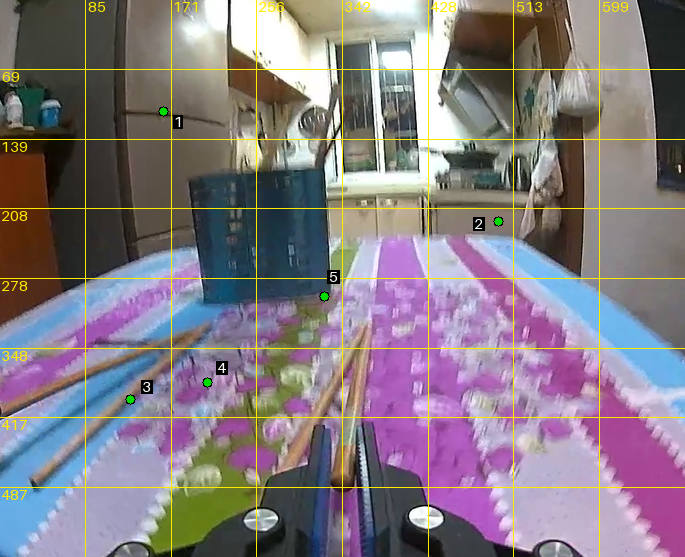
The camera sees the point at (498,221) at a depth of 171.5 centimetres.
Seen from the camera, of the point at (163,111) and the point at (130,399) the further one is the point at (163,111).
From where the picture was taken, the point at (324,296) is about 43.9 centimetres away.
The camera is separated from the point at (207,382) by 26.2 centimetres.
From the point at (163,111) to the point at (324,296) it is 95.1 centimetres.
